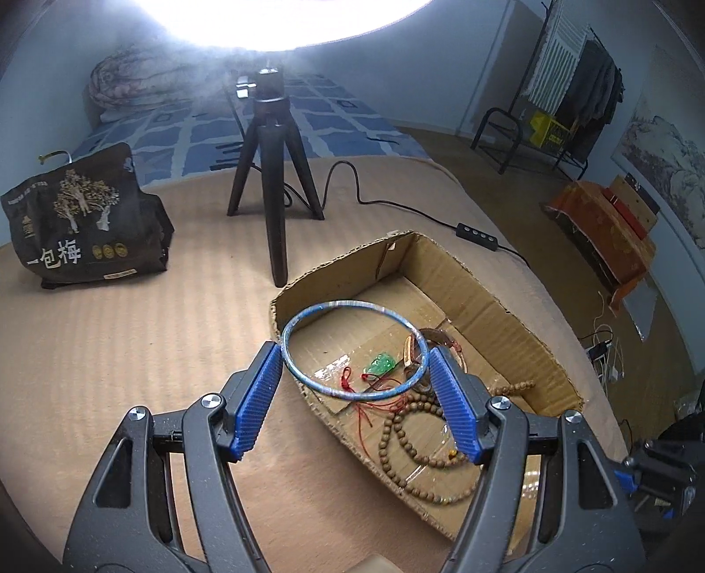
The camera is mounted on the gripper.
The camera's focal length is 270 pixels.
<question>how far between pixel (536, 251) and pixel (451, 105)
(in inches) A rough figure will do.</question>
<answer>Straight line: 48 inches.</answer>
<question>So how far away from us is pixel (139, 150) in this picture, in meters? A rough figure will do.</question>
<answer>Somewhere near 0.40 meters.</answer>
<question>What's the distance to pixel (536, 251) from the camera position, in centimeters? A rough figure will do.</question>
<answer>102 centimeters, roughly.</answer>
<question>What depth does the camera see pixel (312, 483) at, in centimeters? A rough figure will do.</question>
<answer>16 centimeters.</answer>
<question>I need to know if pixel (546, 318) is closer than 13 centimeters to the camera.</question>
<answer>nope</answer>
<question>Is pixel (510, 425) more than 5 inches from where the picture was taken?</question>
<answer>nope</answer>
